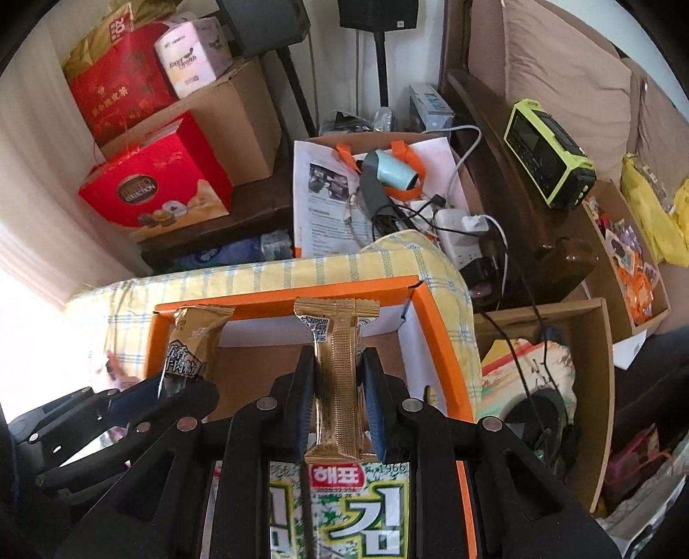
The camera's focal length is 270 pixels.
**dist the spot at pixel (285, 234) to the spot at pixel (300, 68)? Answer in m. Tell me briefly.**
Straight-line distance, the spot at pixel (285, 234) to the spot at pixel (300, 68): 0.473 meters.

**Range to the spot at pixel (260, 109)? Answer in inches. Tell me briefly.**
The estimated depth of the spot at pixel (260, 109) from the camera is 19.1 inches.

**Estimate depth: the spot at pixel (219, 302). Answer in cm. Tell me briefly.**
Along the camera's viewing axis, the spot at pixel (219, 302) is 14.3 centimeters out.

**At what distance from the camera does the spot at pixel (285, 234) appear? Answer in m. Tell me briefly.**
The range from the camera to the spot at pixel (285, 234) is 0.688 meters.

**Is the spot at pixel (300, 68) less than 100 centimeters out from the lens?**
Yes.

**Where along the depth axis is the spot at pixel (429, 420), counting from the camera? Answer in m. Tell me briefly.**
The camera sees the spot at pixel (429, 420) at a depth of 0.071 meters.

